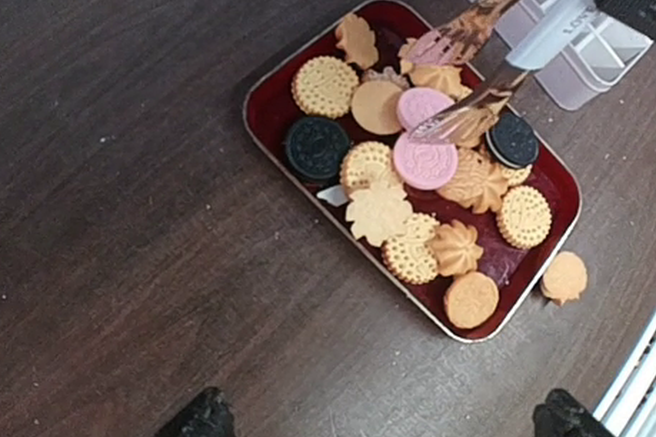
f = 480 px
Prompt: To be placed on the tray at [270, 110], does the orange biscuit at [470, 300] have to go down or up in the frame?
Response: up

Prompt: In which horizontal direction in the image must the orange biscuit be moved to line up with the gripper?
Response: left

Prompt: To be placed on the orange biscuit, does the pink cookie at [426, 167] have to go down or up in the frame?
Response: down

